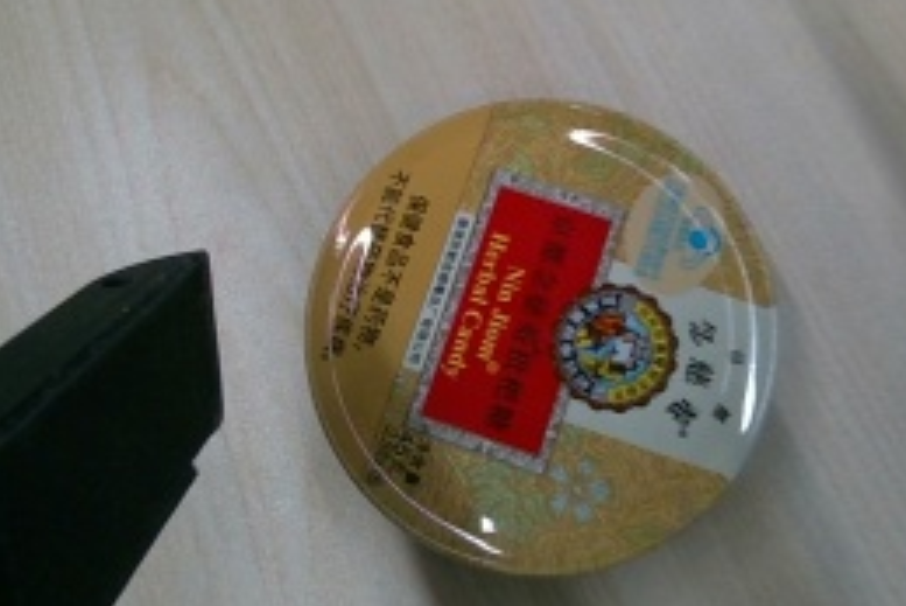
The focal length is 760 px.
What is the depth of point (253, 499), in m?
0.13
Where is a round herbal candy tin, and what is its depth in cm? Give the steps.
Pixel: (540, 320)
Endpoints: (542, 103), (542, 572)
Size in the image = 572 - 103 = 469 px
Physical size ≈ 6.8 cm
Depth = focal length × physical size / size in the image = 760 × 6.8 / 469 = 11.0 cm
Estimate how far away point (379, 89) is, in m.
0.15
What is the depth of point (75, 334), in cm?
6.8
